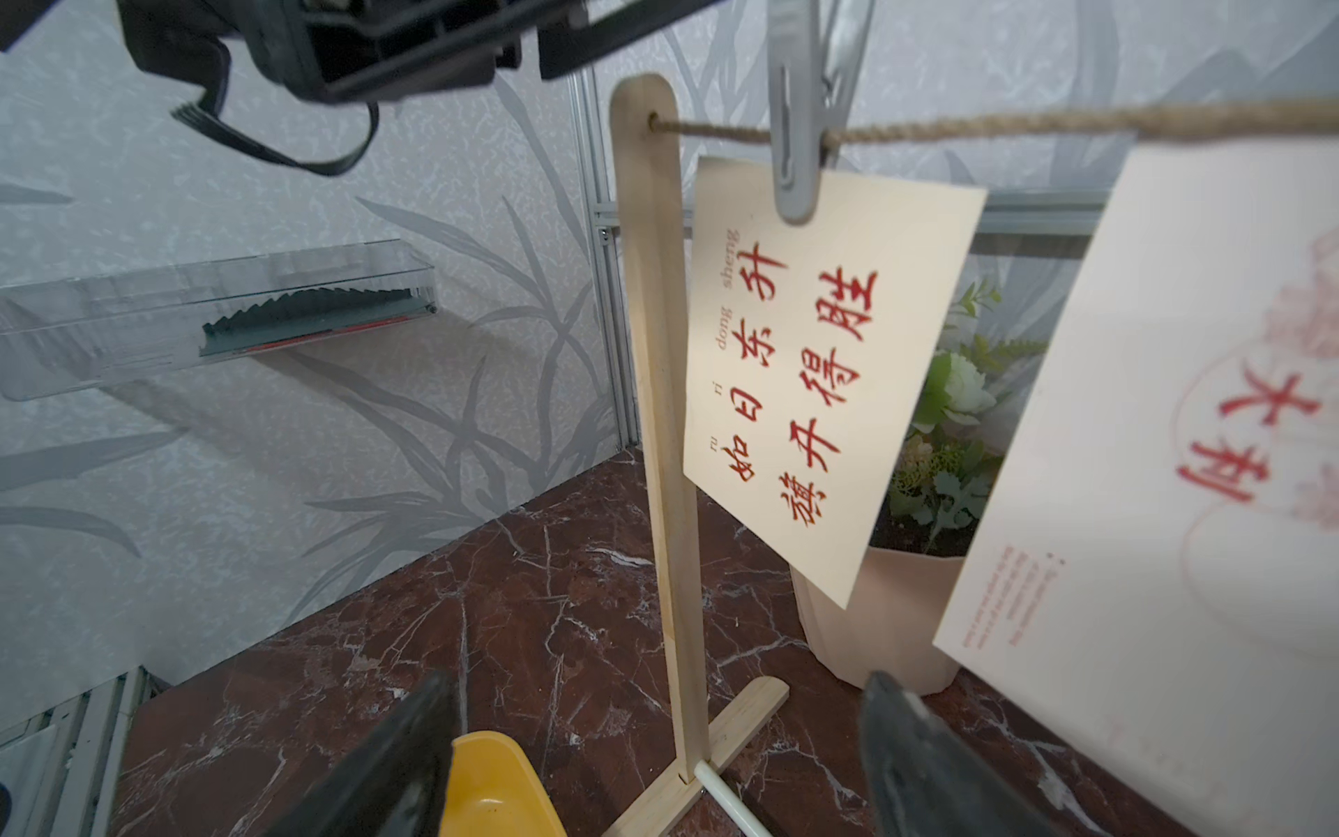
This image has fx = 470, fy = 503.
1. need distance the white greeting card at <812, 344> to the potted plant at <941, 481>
Just about 33.5 centimeters.
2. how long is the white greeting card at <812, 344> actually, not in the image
Probably 13.9 centimeters.
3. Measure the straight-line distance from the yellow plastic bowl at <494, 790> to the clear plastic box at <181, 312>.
That's roughly 54.8 centimeters.
